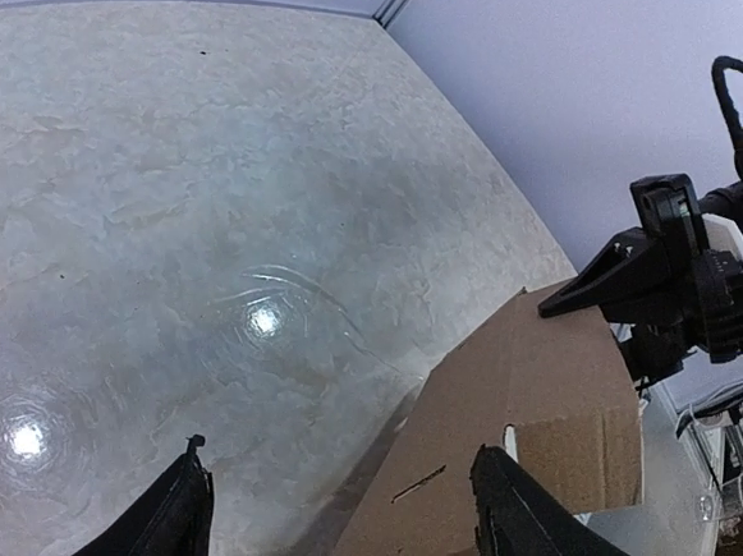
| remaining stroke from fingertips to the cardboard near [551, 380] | 6.4 centimetres |
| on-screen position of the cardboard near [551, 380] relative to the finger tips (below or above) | above |
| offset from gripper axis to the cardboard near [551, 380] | 8.9 centimetres to the right / 3.5 centimetres down |
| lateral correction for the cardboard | 8.9 centimetres to the right |
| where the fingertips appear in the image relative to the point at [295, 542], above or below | above |
